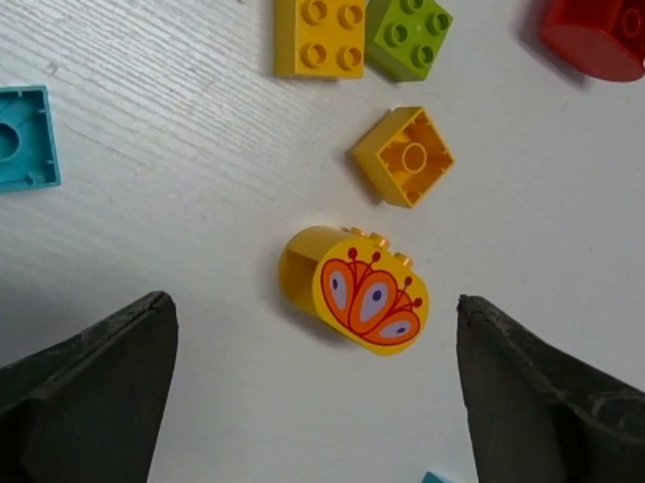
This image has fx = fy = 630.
Question: Let me know the depth of point (x=551, y=3). I need it in centimetres.
Answer: 30.5

Question: What's the camera depth reading for point (x=237, y=7) (centimetres)?
Answer: 24.4

Question: Estimate how far from the lens point (x=104, y=58) is. I need it in centimetres.
Answer: 22.3

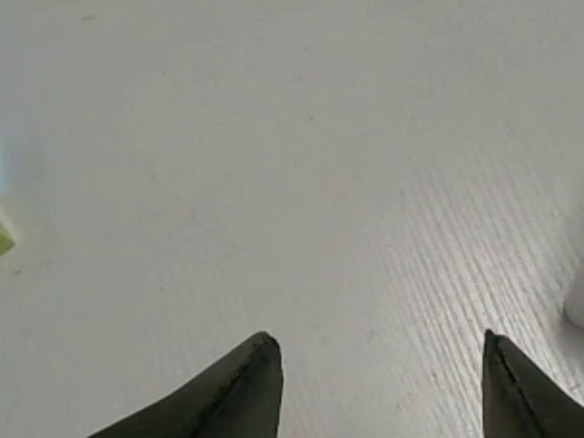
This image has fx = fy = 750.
Question: Let me know the depth of point (x=54, y=333). I need it in centimetres.
Answer: 36.5

Question: What's the camera depth reading for point (x=247, y=301) (centimetres)?
Answer: 35.3

Question: Estimate how far from the lens point (x=129, y=148) is. I need it in centimetres.
Answer: 39.6

